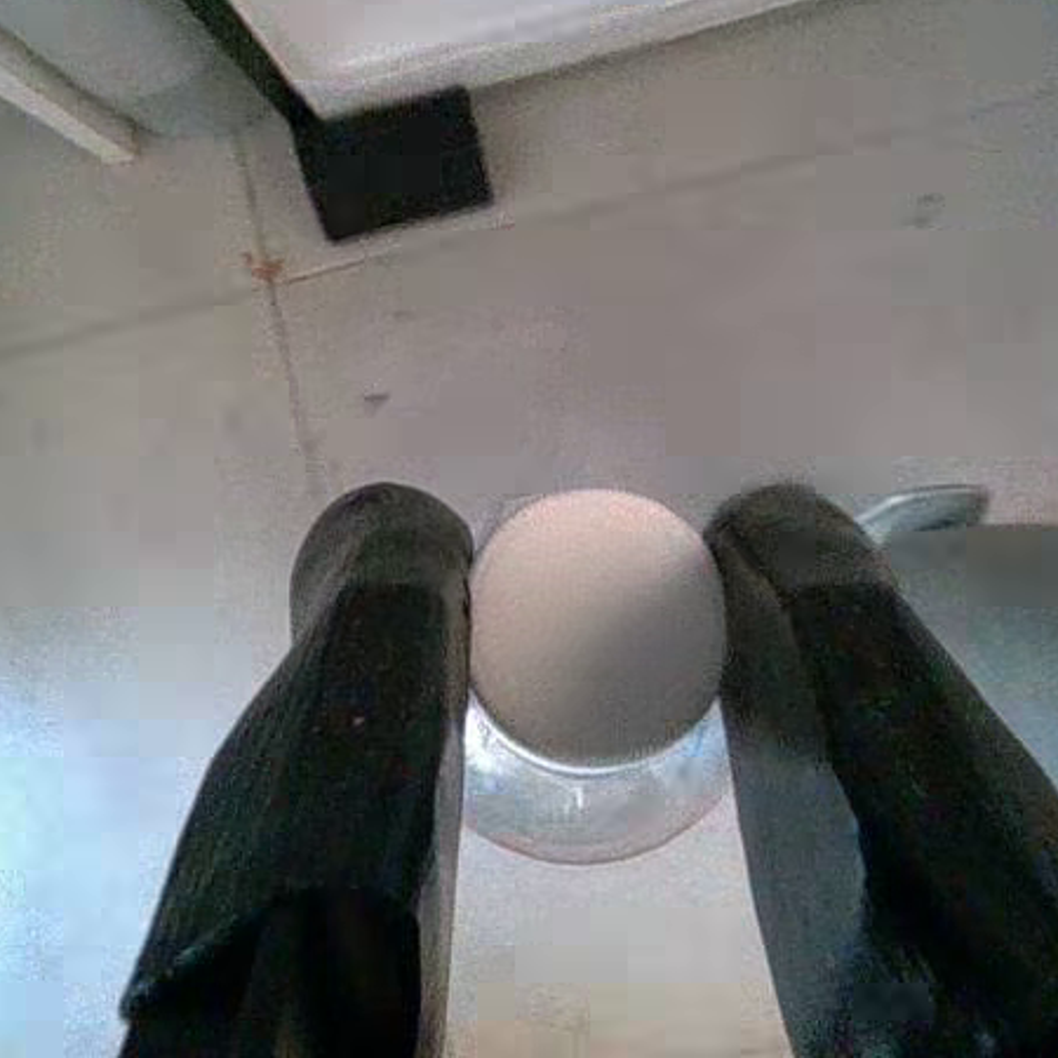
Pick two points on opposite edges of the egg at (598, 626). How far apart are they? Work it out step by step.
Actual size ≈ 2.7 cm
Endpoints: (598, 490), (598, 765)
Size in the image = 765 - 490 = 275 px
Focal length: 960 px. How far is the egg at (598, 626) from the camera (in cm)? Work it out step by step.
Distance = focal length · actual size / size in the image = 960 · 2.7 / 275 = 9.4 cm
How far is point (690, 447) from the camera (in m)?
0.605
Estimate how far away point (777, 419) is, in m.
0.603
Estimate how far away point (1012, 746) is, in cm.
6.4
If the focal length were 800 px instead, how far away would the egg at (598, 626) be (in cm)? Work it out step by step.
Distance = focal length · actual size / size in the image = 800 · 2.7 / 275 = 7.9 cm
